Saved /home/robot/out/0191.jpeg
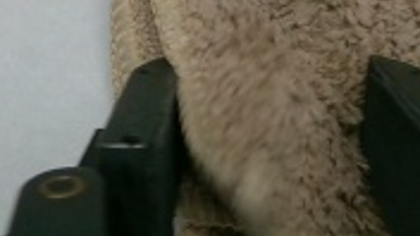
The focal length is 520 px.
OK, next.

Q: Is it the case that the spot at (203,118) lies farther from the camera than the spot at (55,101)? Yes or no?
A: No
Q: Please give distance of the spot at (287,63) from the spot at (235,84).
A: Approximately 1.1 centimetres
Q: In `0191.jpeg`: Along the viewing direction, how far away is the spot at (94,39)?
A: Approximately 12.4 centimetres
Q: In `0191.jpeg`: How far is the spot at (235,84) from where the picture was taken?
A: Approximately 8.8 centimetres
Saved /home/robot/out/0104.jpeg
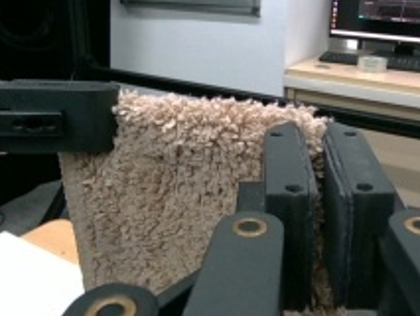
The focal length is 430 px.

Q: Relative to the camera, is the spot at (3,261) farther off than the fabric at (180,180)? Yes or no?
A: Yes
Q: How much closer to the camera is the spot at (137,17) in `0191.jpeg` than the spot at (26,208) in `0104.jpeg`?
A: 195.9 centimetres
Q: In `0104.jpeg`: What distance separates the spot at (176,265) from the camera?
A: Approximately 16.7 centimetres
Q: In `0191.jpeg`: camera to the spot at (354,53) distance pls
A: Approximately 9.3 centimetres
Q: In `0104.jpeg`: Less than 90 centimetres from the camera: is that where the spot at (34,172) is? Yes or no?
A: No
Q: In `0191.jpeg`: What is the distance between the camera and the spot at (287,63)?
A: Approximately 9.1 centimetres
